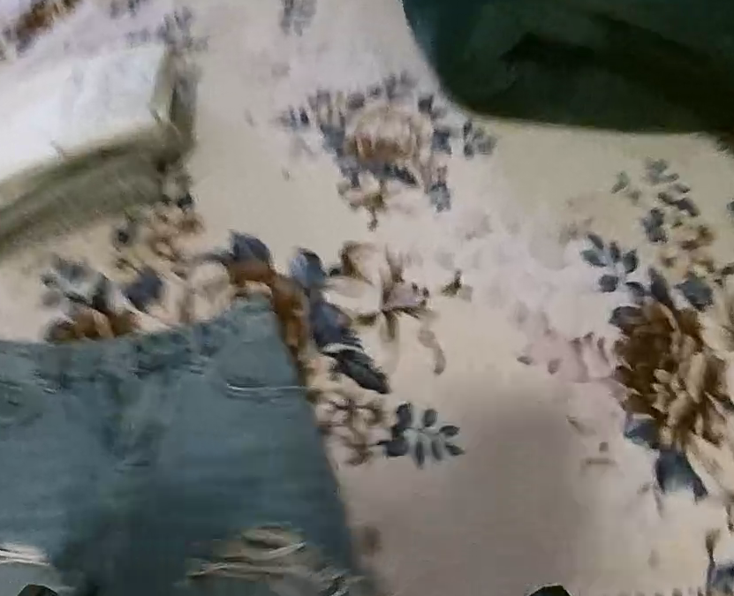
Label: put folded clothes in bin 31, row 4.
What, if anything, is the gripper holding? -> Nothing visible
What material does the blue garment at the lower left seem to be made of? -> Denim
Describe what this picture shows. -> A slightly blurry view of ripped blue denim clothing lying on a cream fabric with a flower pattern, with a pale folded-looking item at the left and a dark green item at the top right.
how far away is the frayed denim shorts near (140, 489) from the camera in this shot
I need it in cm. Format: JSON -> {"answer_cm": 40.6}
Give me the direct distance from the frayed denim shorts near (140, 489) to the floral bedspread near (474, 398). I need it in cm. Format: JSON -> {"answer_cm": 29.0}
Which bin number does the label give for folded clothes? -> The label says folded clothes go in bin 31.
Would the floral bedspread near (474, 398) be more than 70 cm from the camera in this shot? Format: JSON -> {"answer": false}
